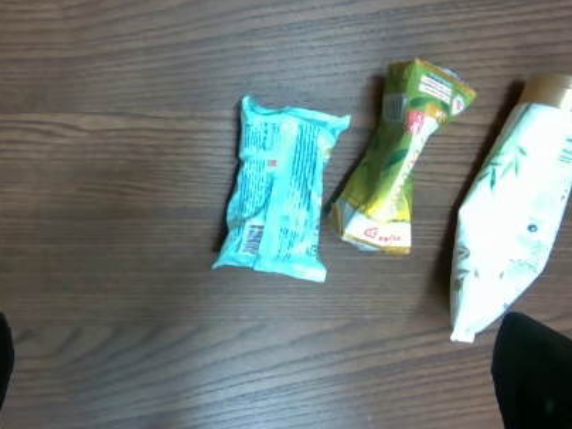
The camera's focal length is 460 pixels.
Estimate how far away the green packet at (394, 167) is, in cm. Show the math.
True size: about 12.9 cm
Edge pixels: (361, 246), (438, 67)
Size in the image = sqrt((438 - 361)^2 + (246 - 67)^2) = 195 px
Distance from the camera = focal length * true size / size in the image = 460 * 12.9 / 195 = 30.4 cm
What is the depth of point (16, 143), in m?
0.341
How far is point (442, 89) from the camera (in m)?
0.298
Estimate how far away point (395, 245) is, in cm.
31.6
